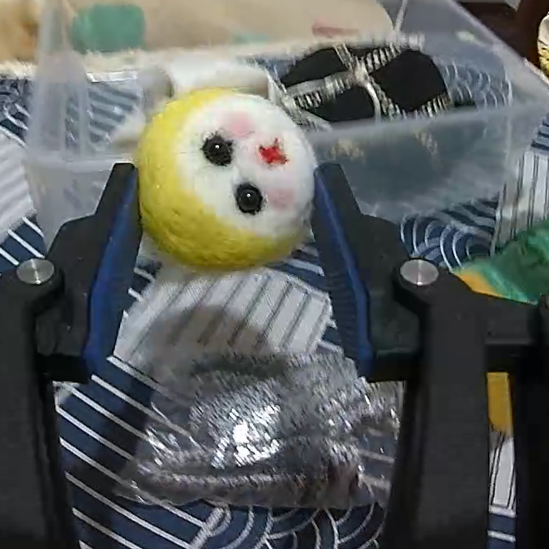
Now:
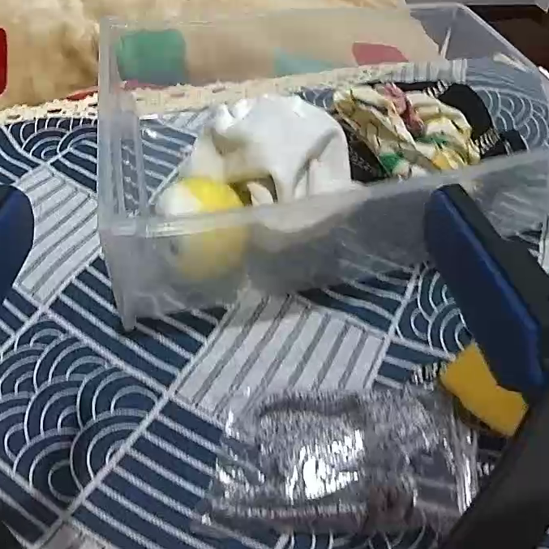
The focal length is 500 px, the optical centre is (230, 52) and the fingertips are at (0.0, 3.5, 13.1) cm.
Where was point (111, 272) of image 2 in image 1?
[40, 218]
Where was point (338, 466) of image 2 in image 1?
[273, 432]
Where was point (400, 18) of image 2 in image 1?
out of view
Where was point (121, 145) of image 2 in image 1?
[65, 102]
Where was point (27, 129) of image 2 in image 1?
out of view
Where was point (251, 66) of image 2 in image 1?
[206, 36]
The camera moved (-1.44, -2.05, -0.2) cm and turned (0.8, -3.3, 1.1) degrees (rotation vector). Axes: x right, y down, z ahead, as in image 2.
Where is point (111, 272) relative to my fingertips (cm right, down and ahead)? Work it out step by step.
Match in image 1: (40, 218)
Lens distortion: too large to triangulate
Depth ~ 16.9 cm
Right of the camera ~ -4.4 cm
Down from the camera ~ 8.1 cm
From the fingertips = (right, down, depth) - fingertips = (-4.4, 8.1, 16.9) - (0.0, 3.5, 13.1) = (-4.4, 4.6, 3.8) cm
Would closing now pinch that exact spot? no
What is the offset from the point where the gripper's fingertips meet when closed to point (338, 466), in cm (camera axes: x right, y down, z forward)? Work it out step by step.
Match in image 1: (273, 432)
Lens distortion: too large to triangulate
Depth ~ 12.3 cm
Right of the camera ~ 3.7 cm
Down from the camera ~ 14.1 cm
From the fingertips = (right, down, depth) - fingertips = (3.7, 14.1, 12.3) - (0.0, 3.5, 13.1) = (3.7, 10.6, -0.8) cm
Would closing now pinch that exact spot? no
